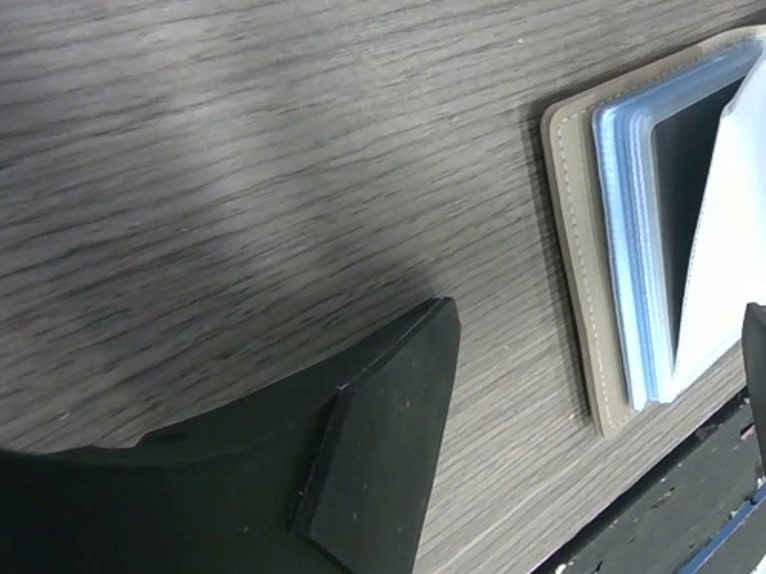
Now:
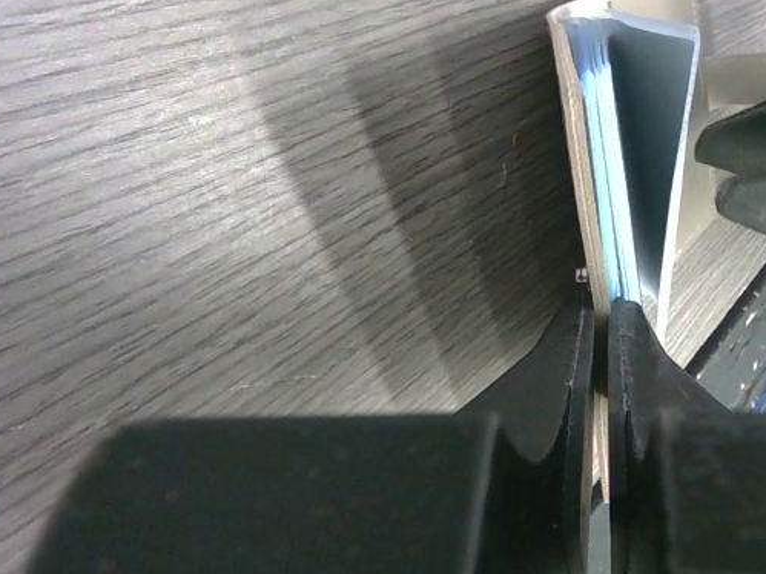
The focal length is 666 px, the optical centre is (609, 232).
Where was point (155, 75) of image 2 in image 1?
[505, 4]
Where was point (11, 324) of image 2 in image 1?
[398, 177]
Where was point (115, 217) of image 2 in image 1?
[465, 109]
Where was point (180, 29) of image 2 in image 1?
out of view
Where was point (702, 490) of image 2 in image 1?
on the gripper
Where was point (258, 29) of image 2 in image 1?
out of view
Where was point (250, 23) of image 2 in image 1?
out of view
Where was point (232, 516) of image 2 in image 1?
on the gripper
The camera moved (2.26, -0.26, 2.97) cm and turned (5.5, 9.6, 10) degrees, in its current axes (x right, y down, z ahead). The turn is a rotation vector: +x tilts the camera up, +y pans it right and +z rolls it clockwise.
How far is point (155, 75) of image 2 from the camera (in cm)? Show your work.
In image 1: (505, 4)
Lens distortion: small
With the camera's turn undone = (505, 4) rotated by (-5.5, -9.6, -10) degrees = (357, 96)
Parallax in x = 357 − 155 = 202 px
Pixels from centre = 357 − 609 = -252 px
Depth = (focal length × move right − pixels from centre × move ahead) / parallax = (666 × 2.26 − (-252) × 2.97) / 202 = (1505.16 − (-748.44)) / 202 = 2253.6 / 202 = 11.2 cm
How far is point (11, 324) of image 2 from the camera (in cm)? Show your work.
In image 1: (398, 177)
Lens distortion: too large to triangulate
Depth by eye ≈ 9.6 cm
